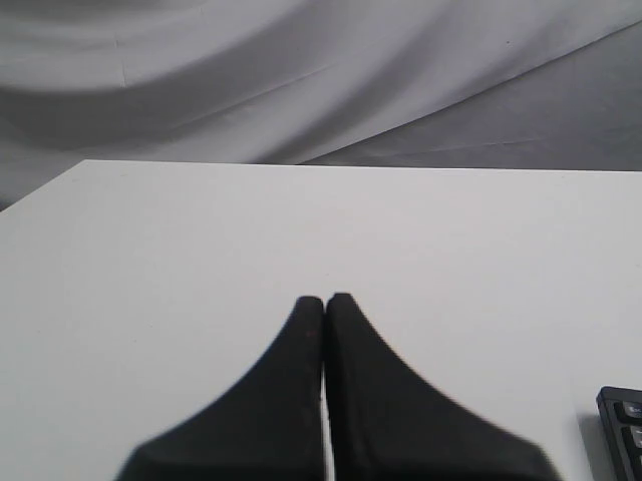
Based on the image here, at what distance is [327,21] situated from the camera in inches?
41.48

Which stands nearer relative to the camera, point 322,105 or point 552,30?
point 552,30

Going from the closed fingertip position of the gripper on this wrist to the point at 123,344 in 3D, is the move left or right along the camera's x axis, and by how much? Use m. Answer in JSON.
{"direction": "left", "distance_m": 0.154}

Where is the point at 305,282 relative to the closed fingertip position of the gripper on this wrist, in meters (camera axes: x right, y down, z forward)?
(-0.014, 0.026, 0.323)

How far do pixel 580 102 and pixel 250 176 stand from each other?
0.770 m

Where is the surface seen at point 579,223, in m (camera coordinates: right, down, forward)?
(0.256, 0.006, 0.491)

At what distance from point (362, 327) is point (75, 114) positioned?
4.106 feet

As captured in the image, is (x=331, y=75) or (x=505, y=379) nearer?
(x=505, y=379)

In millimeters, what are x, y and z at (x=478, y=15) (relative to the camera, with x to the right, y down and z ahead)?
(322, -409, 1004)

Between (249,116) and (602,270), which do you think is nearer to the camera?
(602,270)

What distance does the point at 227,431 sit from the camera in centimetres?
6.1

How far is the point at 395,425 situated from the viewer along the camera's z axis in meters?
0.063

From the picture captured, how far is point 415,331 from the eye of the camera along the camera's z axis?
0.375 m

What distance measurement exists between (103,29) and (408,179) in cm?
84.5

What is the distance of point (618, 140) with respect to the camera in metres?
1.042

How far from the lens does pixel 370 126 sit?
116.3 centimetres

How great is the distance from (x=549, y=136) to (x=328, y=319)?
3.659 feet

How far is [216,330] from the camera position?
0.393 m

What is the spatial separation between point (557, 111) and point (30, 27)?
115.1 cm

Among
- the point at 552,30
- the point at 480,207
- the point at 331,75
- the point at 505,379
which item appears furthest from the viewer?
the point at 331,75

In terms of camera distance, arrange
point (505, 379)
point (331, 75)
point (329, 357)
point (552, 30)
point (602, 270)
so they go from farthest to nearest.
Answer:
point (331, 75)
point (552, 30)
point (602, 270)
point (505, 379)
point (329, 357)

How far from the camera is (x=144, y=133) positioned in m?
1.198

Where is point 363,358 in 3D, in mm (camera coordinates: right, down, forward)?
(8, 24, 85)

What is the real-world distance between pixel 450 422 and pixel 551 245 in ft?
1.461

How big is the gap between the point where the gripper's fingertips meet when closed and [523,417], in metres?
0.241

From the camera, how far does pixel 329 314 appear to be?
10.4cm

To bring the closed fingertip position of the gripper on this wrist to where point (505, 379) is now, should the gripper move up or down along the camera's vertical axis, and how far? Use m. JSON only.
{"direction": "down", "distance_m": 0.075}
